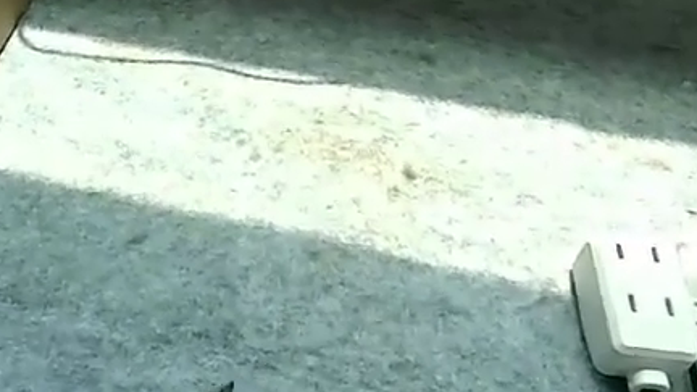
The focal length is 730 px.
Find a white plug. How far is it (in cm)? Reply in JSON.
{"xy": [639, 315], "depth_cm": 23.4}
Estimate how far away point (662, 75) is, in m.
0.349
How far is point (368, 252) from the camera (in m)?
0.267
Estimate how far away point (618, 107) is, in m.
0.332
